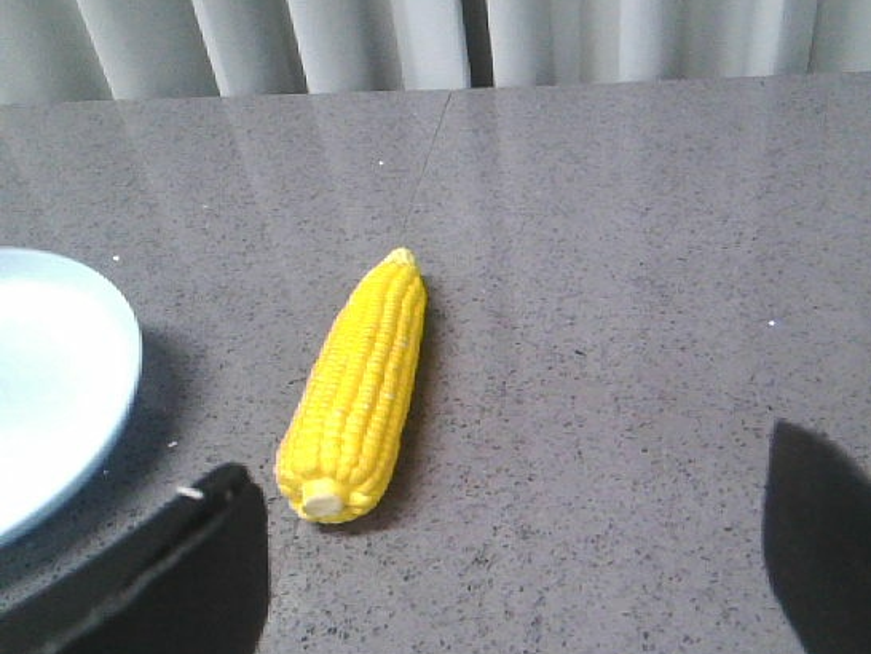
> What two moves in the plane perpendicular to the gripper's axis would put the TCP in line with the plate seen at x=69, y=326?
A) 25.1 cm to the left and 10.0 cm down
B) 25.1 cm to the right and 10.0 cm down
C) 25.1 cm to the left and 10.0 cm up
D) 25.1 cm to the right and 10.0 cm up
A
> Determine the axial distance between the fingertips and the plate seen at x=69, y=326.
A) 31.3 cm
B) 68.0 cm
A
